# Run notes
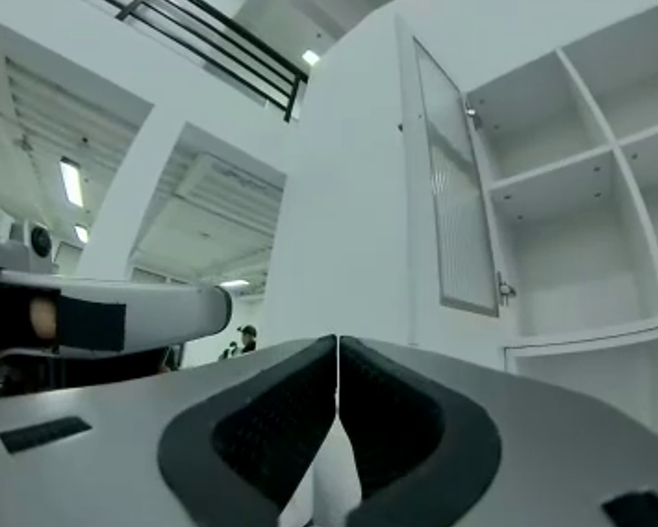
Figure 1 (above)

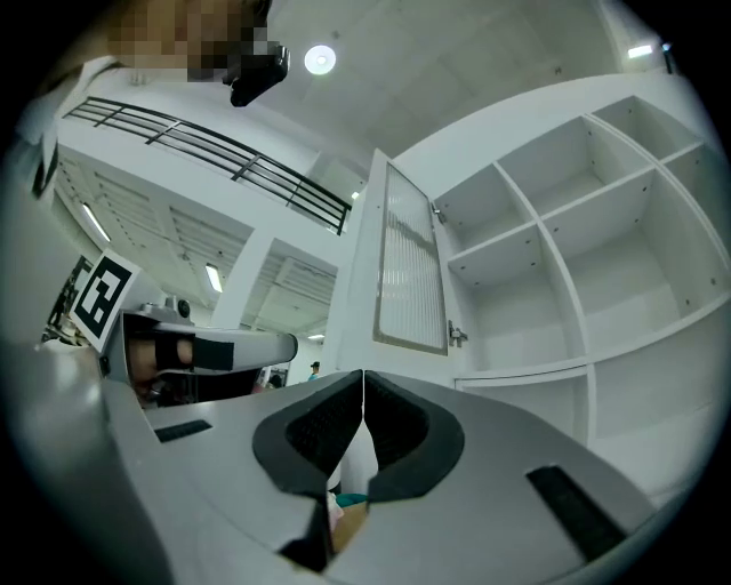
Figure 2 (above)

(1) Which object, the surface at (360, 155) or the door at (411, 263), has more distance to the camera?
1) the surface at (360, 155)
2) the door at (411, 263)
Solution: 1
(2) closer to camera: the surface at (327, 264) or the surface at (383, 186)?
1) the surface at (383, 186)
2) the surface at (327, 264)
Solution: 1
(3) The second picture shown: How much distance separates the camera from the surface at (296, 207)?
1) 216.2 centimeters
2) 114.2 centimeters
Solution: 1
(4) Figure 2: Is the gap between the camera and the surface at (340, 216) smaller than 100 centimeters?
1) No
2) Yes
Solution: 1
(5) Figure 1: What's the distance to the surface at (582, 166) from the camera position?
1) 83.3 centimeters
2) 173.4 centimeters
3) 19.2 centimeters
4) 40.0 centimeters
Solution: 4
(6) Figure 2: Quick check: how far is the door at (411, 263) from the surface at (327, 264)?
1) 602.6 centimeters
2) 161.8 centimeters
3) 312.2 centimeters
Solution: 2
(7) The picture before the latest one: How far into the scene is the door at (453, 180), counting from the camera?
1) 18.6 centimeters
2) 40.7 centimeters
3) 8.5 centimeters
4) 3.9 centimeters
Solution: 2
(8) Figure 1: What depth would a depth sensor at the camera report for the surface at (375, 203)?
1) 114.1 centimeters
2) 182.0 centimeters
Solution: 1
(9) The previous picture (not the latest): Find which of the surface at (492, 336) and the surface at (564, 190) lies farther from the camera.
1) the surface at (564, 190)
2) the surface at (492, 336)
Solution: 1
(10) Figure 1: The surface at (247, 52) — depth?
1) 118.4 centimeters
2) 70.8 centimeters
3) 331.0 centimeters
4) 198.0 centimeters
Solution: 4
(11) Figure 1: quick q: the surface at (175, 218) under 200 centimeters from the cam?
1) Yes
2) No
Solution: 2
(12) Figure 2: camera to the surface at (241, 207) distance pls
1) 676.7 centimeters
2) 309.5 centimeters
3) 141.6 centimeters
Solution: 3
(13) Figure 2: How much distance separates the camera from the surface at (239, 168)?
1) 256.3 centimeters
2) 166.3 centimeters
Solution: 2
